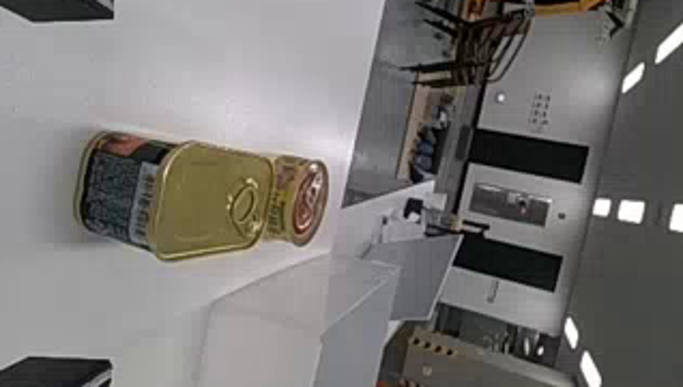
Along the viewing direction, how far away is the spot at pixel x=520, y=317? The distance between the lens and the spot at pixel x=520, y=317 is 29.2 feet.
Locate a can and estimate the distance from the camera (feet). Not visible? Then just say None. x=213, y=201, 0.9 feet
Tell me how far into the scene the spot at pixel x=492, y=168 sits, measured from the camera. The spot at pixel x=492, y=168 lies at roughly 28.6 feet from the camera.
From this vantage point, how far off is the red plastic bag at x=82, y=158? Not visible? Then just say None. None
